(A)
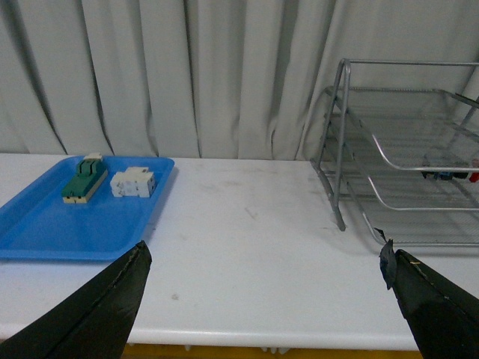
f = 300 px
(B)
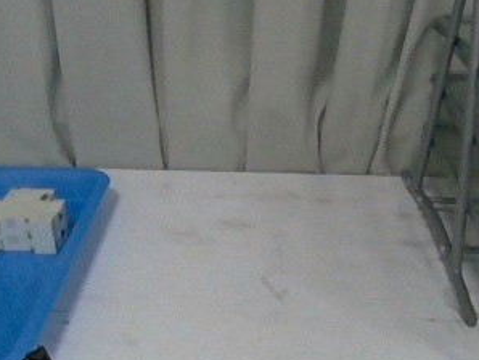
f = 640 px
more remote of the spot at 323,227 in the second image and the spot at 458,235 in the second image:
The spot at 323,227 in the second image
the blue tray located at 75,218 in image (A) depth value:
55.2 cm
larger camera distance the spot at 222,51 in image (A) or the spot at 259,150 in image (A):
The spot at 259,150 in image (A)
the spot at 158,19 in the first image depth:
56.8 cm
